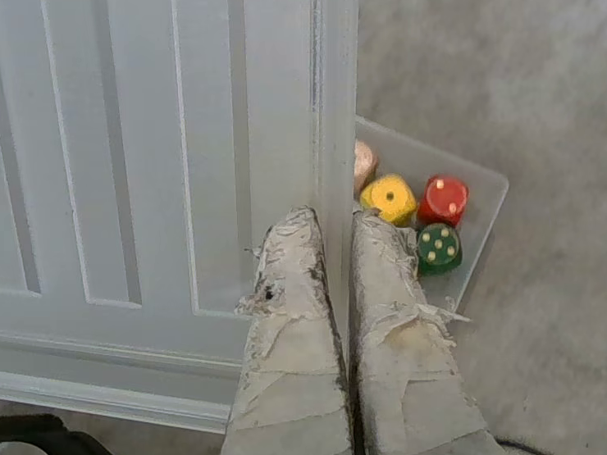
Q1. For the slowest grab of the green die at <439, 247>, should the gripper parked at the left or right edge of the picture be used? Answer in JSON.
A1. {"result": "left"}

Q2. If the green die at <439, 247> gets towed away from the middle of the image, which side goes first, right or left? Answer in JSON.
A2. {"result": "right"}

